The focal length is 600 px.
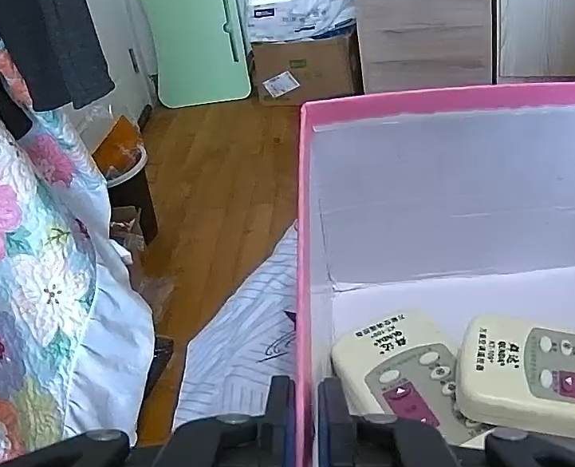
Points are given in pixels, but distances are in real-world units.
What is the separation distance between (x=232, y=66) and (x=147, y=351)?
1411mm

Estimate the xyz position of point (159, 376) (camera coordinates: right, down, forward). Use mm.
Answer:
(-267, 296, 1194)

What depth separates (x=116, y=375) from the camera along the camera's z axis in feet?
3.397

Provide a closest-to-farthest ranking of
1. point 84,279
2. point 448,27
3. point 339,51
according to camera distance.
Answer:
point 84,279, point 448,27, point 339,51

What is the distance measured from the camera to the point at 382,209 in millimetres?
283

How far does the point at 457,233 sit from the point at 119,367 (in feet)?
2.909

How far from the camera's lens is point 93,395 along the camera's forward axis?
0.970m

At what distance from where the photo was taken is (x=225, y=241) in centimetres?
159.4

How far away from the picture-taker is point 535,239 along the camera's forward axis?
28.9 centimetres

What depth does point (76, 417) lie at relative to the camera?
3.025ft

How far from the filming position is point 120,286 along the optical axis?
3.580 feet

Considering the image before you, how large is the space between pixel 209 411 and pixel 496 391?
0.132 meters

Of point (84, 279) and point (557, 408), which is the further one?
point (84, 279)

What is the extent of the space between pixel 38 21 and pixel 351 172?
0.608 metres

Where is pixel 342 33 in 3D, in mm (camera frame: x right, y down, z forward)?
(186, -682, 1948)

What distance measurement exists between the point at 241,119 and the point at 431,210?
1929 millimetres

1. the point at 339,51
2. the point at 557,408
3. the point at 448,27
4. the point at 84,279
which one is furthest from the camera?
the point at 339,51

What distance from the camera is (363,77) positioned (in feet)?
6.703

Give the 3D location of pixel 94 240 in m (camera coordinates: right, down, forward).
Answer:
(-0.355, 0.012, 1.056)

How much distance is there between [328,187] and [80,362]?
811 millimetres

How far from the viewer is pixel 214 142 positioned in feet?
6.738

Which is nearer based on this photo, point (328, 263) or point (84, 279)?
point (328, 263)

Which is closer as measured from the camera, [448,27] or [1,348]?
[1,348]
